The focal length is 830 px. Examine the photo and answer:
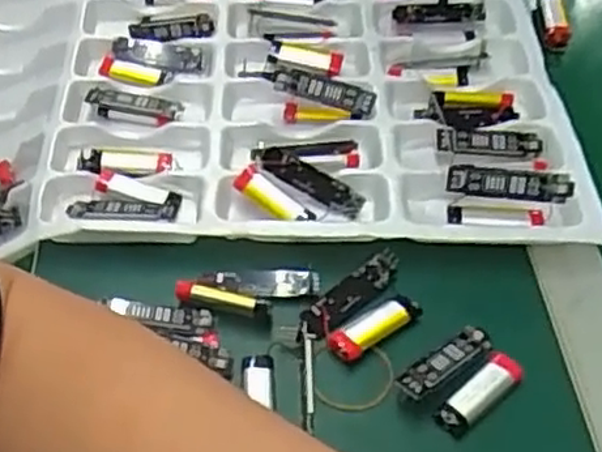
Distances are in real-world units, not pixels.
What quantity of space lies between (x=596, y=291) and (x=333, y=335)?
0.165m

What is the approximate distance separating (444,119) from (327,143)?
8.3 centimetres

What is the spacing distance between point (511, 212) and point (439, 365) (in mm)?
130

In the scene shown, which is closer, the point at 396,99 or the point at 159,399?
the point at 159,399

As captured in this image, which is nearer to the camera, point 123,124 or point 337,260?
point 337,260

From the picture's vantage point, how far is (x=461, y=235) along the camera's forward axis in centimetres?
50.5

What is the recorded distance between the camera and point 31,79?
62.5 cm

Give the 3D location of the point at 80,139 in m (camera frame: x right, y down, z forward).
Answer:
(-0.150, -0.059, 0.554)

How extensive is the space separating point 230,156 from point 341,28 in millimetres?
161

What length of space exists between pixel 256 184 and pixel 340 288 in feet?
0.286

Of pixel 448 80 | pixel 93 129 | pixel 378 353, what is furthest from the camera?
pixel 448 80

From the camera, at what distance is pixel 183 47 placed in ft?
2.086

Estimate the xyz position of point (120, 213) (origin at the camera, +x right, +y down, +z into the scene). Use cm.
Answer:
(-11.0, -0.8, 50.2)

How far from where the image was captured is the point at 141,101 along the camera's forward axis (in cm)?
57.9

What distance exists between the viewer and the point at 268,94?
0.598m

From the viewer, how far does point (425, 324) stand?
47.1 cm

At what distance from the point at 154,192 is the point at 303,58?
0.603ft

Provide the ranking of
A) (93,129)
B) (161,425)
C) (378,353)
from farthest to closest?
(93,129) → (378,353) → (161,425)

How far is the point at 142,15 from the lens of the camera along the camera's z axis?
660 mm

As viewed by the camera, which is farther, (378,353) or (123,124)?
(123,124)

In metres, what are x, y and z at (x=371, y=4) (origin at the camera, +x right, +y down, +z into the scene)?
(0.054, -0.174, 0.678)

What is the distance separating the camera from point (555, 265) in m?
0.510

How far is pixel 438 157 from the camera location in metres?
0.565
